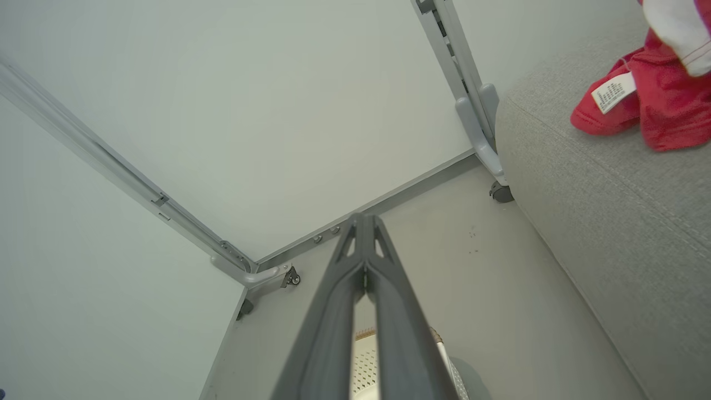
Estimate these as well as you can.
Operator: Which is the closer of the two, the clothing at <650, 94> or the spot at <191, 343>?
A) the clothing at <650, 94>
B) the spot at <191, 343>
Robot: A) the clothing at <650, 94>
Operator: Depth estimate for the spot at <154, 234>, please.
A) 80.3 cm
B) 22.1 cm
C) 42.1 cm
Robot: A) 80.3 cm
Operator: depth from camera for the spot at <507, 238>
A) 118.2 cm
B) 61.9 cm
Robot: B) 61.9 cm
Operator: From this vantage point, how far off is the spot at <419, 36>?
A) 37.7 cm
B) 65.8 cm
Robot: B) 65.8 cm
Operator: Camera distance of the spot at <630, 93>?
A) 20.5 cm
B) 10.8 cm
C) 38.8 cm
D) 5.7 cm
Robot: A) 20.5 cm
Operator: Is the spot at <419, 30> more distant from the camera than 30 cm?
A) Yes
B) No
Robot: A) Yes
